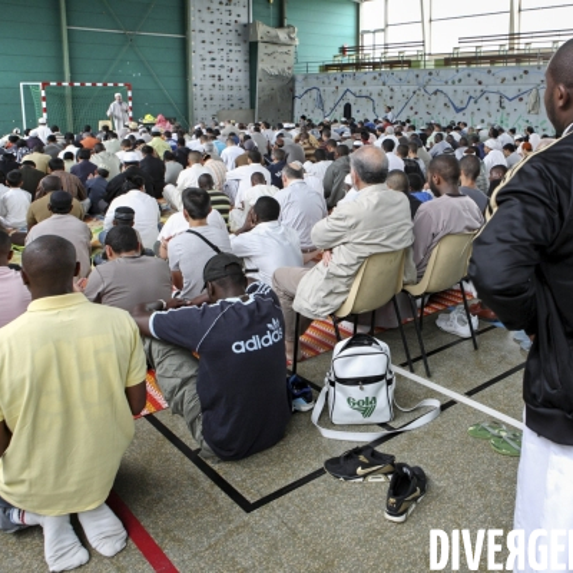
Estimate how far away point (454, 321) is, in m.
4.62
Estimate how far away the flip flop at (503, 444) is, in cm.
298.4
